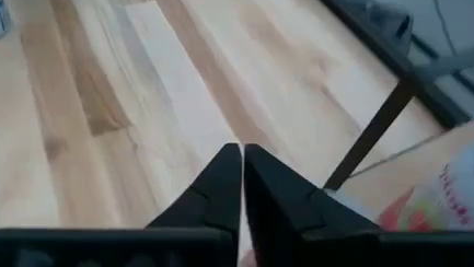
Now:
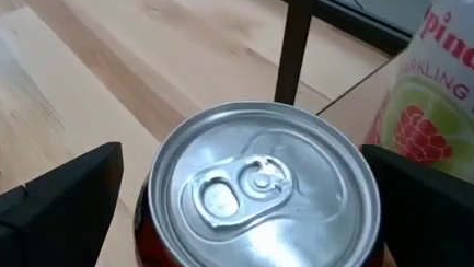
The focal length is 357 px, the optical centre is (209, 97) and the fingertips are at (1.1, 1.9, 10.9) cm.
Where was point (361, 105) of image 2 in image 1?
[403, 175]
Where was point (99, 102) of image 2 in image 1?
[204, 105]
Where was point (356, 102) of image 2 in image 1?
[401, 168]
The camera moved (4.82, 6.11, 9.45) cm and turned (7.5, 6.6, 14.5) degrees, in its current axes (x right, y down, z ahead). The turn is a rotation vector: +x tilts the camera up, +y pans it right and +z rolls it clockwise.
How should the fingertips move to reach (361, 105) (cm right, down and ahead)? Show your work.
Match in image 1: (403, 175)
Lens distortion: small
Without the rotation = (403, 175) rotated by (-7.5, -6.6, -14.5) degrees = (376, 174)
Shift in y = 174 - 105 = 69 px
Pixels from centre = 174 - 97 = 77 px
Depth = (focal length * move down - pixels from centre * move ahead) / shift = (357 * 6.11 - 77 * 9.45) / 69 = (2181.27 - 727.65) / 69 = 1453.62 / 69 = 21.1 cm
Right of the camera = (x - centre x) * depth / focal length = (361 - 209) * 21.1 / 357 = 9.0 cm
Down from the camera = (y - centre y) * depth / focal length = (105 - 97) * 21.1 / 357 = 0.5 cm
From the fingertips = (right, down, depth) - fingertips = (9.0, 0.5, 21.1) - (1.1, 1.9, 10.9) = (7.9, -1.4, 10.2) cm
Between the fingers? no
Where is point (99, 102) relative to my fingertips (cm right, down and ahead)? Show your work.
Match in image 1: (204, 105)
Lens distortion: small
Without the rotation = (204, 105) rotated by (-7.5, -6.6, -14.5) degrees = (171, 158)
Shift in x = 171 - 99 = 72 px
Pixels from centre = 171 - 209 = -38 px
Depth = (focal length * move right - pixels from centre * move ahead) / shift = (357 * 4.82 - (-38) * 9.45) / 72 = (1720.74 - (-359.1)) / 72 = 2079.84 / 72 = 28.9 cm
Right of the camera = (x - centre x) * depth / focal length = (99 - 209) * 28.9 / 357 = -8.9 cm
Down from the camera = (y - centre y) * depth / focal length = (102 - 97) * 28.9 / 357 = 0.4 cm
From the fingertips = (right, down, depth) - fingertips = (-8.9, 0.4, 28.9) - (1.1, 1.9, 10.9) = (-10.0, -1.5, 18.0) cm
Between the fingers? no
